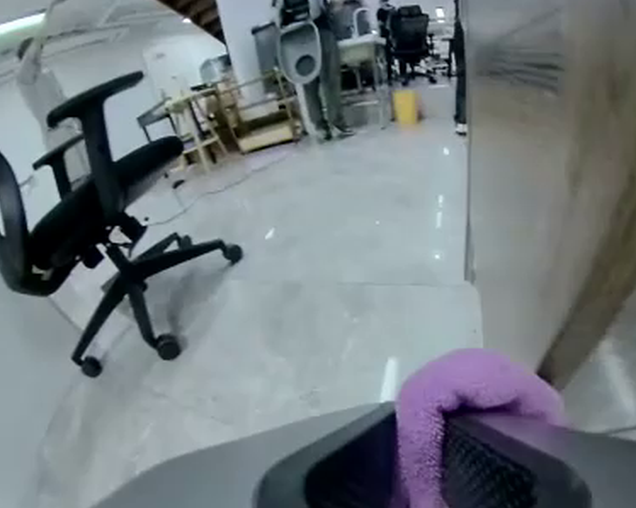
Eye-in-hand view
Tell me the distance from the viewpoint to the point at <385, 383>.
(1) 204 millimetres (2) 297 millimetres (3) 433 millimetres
(3)

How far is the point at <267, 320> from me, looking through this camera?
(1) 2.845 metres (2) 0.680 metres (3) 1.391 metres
(2)

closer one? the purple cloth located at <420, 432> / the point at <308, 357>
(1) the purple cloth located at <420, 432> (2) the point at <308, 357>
(1)

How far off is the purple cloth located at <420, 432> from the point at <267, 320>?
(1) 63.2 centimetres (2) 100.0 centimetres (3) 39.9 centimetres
(1)

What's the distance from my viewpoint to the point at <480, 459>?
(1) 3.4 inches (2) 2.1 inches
(2)

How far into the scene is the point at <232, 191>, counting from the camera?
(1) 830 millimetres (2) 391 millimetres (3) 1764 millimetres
(3)

